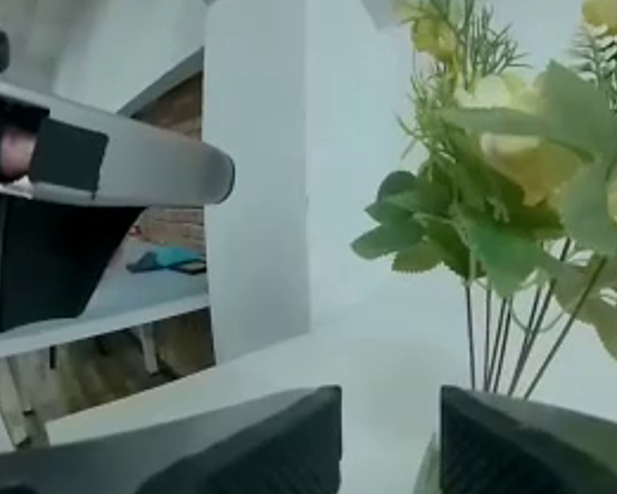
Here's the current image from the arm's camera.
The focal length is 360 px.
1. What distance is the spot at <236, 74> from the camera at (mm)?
699
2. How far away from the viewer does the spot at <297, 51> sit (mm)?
562
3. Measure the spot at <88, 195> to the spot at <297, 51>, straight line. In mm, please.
548
